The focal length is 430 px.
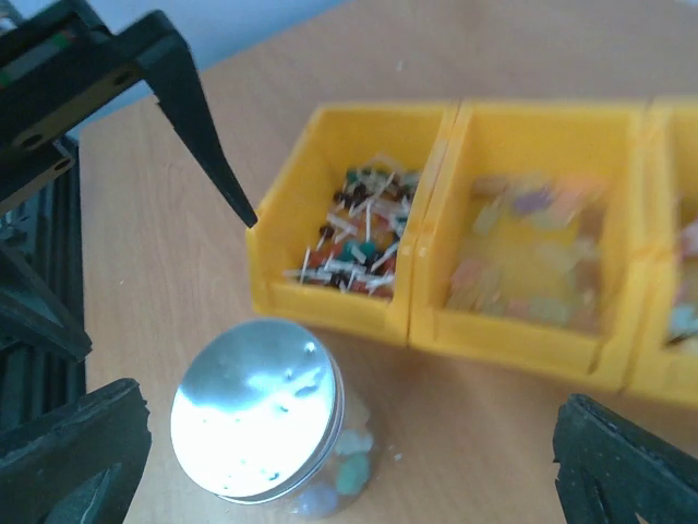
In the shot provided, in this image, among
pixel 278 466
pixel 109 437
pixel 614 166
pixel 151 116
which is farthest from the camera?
pixel 151 116

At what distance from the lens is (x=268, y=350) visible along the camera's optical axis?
0.214 m

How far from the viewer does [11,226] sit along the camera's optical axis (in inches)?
19.92

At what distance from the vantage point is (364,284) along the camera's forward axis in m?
0.325

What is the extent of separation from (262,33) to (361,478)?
0.664 metres

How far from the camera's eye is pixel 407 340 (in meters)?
0.273

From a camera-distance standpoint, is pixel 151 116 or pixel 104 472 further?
pixel 151 116

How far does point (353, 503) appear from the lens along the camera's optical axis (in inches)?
10.07

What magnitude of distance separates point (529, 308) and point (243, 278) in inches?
9.25

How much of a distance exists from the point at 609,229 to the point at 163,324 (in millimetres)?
358

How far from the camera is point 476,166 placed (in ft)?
1.117

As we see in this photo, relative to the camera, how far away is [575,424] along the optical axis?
0.276 feet

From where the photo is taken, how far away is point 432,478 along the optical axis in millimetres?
253

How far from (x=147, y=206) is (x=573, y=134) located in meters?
0.423

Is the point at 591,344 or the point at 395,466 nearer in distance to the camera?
the point at 591,344

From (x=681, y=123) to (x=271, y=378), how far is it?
293 millimetres

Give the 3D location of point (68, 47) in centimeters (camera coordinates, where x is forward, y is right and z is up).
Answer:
(14.6, -9.8, 7.4)

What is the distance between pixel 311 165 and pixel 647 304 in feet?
0.821

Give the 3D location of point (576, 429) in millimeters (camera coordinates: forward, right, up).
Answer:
(84, 45, -33)

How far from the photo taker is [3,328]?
165 millimetres

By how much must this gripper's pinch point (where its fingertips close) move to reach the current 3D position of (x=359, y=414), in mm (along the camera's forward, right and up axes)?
(169, 5, -61)

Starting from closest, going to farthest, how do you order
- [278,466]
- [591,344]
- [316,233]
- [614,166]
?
[278,466] → [591,344] → [614,166] → [316,233]

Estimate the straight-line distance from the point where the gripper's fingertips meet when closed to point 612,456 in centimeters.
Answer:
5.0

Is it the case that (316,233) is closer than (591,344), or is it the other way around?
(591,344)

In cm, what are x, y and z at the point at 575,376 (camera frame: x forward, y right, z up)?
(23.5, 12.5, -6.4)

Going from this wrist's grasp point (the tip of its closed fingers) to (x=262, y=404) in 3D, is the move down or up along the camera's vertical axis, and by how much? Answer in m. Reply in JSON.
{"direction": "down", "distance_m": 0.033}

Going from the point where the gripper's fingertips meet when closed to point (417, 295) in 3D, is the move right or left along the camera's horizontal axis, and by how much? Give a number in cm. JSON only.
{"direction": "right", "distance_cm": 4.0}
